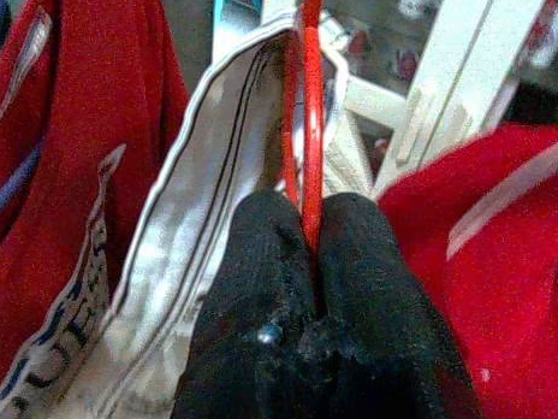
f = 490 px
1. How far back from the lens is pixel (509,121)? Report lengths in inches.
31.5
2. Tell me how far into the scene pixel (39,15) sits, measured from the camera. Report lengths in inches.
7.8
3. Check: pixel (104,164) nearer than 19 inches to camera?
yes
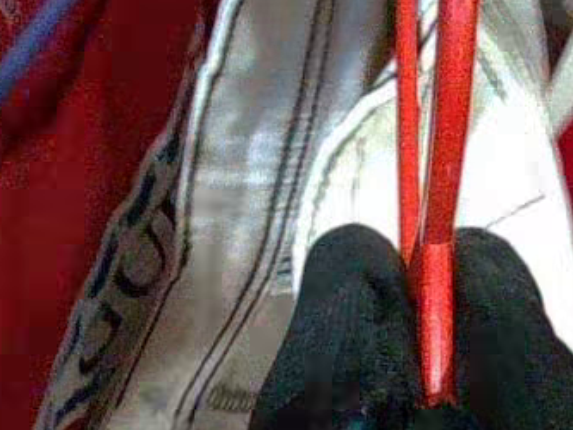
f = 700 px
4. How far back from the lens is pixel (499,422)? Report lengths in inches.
2.4
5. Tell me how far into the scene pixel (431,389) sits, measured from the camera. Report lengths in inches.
2.7
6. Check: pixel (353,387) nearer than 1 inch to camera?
no
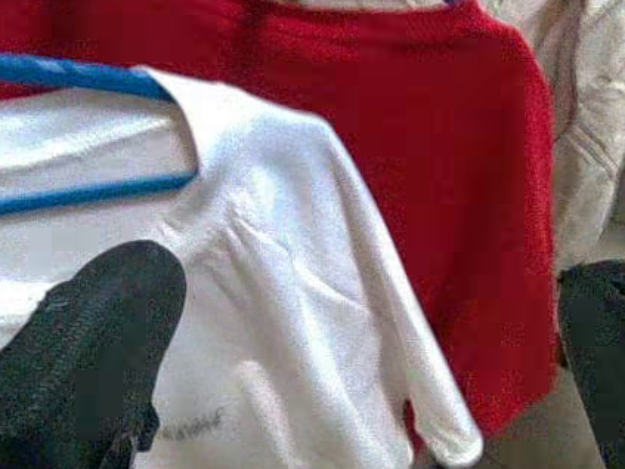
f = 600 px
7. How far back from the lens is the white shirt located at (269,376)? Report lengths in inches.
12.9
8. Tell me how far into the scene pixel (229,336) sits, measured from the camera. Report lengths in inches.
12.0
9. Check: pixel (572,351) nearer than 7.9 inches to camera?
yes
